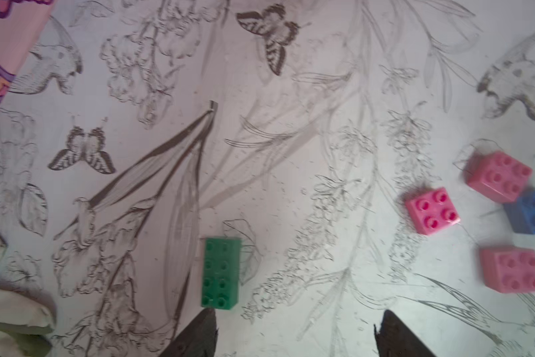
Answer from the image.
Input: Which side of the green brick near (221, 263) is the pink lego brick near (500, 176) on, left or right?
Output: Right.
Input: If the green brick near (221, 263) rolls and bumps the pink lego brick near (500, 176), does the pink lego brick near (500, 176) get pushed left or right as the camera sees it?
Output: Right.
